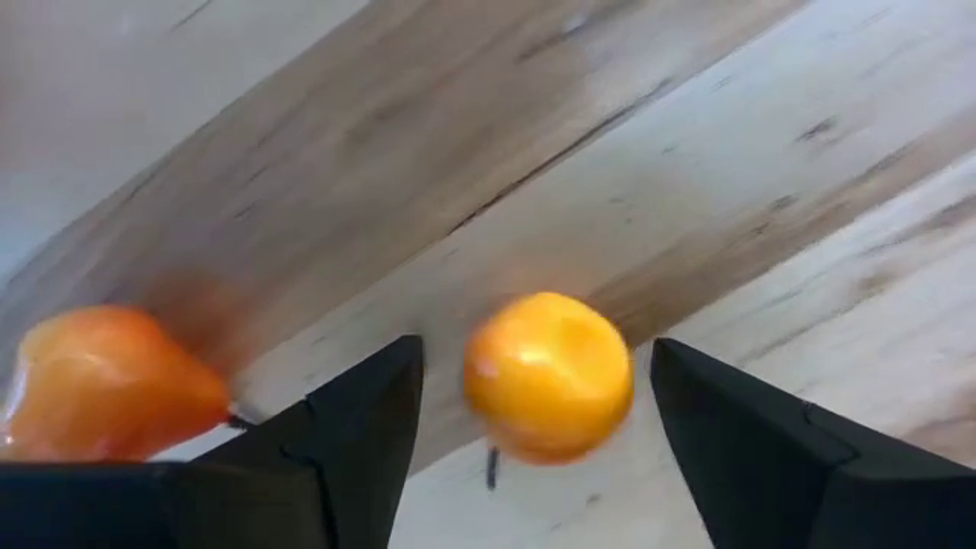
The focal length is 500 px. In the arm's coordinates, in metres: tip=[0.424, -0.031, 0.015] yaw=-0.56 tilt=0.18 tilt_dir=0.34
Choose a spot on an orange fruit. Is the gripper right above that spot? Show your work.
Orange fruit: pixel (546, 357)
Going straight down, the gripper lands at: (537, 364)
Gap right in the picture ≈ -0.002 m
Gap up in the picture ≈ 0.008 m
Picture right, in the arm's axes = (cos(yaw), sin(yaw)) = (cos(-0.56), sin(-0.56)) = (0.847, -0.531)
Picture up, in the arm's axes = (-sin(yaw), cos(yaw)) = (0.531, 0.847)
Move = gap right * picture right + gap up * picture up = -0.002 * (0.847, -0.531) + 0.008 * (0.531, 0.847) = (0.003, 0.008) m
New position = tip + move = (0.424, -0.031) + (0.003, 0.008) = (0.427, -0.023) m
Length of the move = sqrt(0.003^2 + 0.008^2) = 0.009 m
Lined up (within 0.02 m)? 0.009 < 0.02, so yes
